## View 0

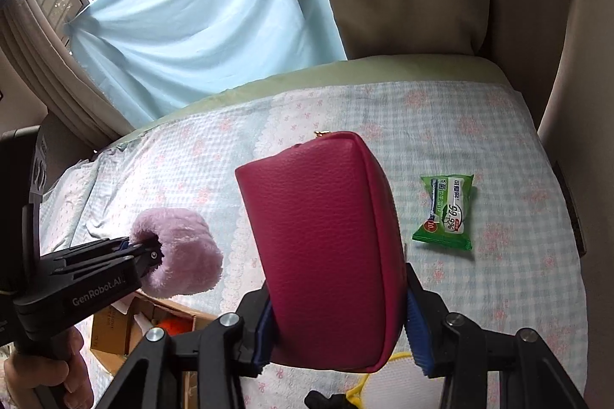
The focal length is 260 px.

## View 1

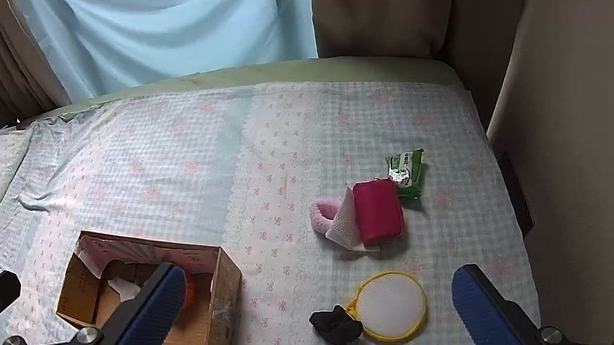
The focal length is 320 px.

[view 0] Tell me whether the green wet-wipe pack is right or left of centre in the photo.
Right.
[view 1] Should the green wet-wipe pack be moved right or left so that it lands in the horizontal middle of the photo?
Left.
